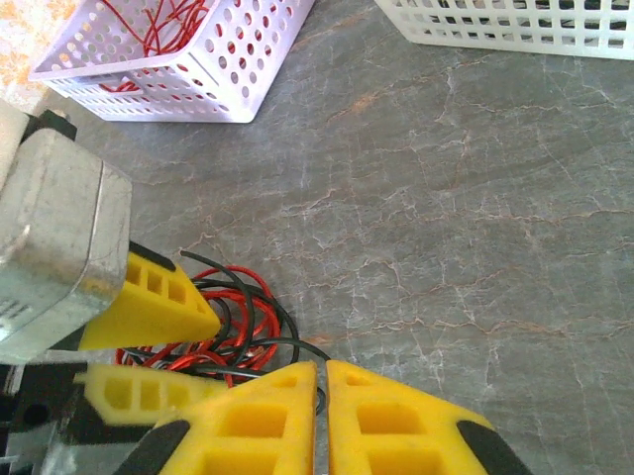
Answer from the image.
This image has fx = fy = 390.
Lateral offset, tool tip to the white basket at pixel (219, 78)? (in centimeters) left by 7.4
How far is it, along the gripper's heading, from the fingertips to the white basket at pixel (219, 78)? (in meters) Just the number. 0.233
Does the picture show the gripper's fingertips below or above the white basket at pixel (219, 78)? below
